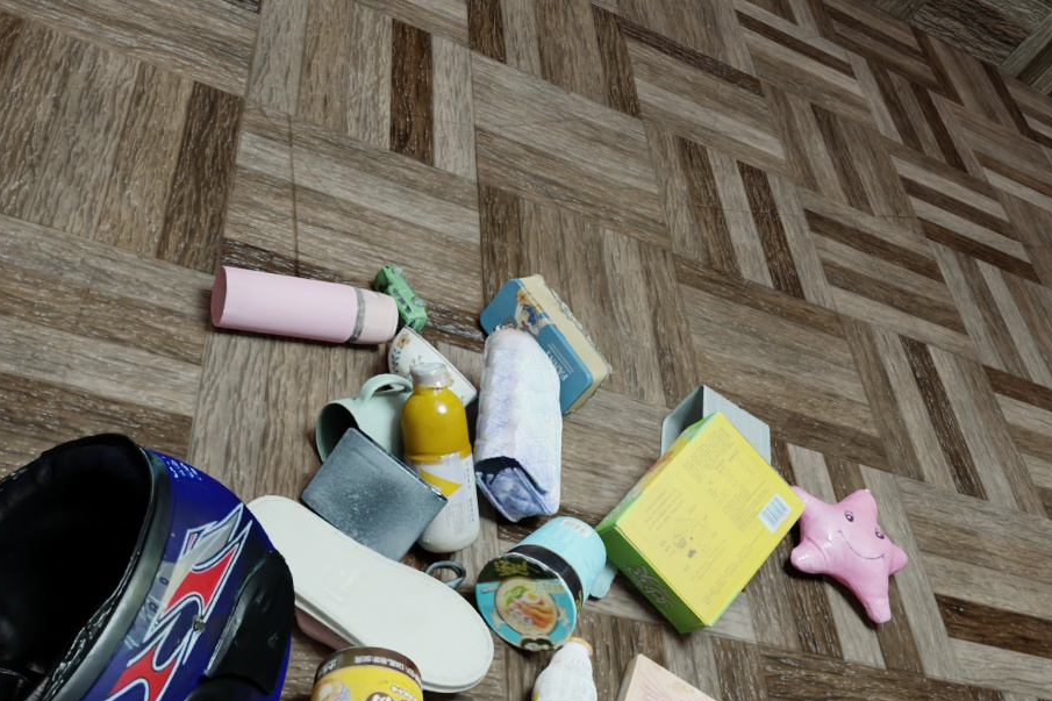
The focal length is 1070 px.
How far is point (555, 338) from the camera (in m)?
1.280
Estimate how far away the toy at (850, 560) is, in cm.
137.3
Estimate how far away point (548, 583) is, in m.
1.041
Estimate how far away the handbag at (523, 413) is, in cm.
117.9
